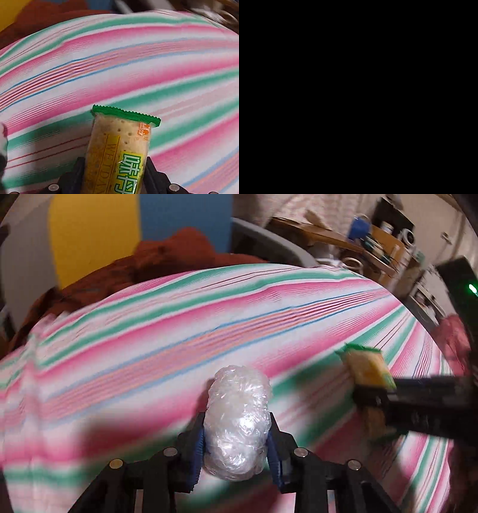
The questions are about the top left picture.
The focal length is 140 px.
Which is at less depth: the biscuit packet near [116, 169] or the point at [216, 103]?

The biscuit packet near [116, 169]

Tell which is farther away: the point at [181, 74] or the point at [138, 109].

The point at [181, 74]

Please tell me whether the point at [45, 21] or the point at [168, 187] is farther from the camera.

The point at [45, 21]

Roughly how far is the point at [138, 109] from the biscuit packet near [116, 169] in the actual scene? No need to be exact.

0.08 m

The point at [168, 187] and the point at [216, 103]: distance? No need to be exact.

0.15 m

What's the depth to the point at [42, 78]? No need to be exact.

0.18 m

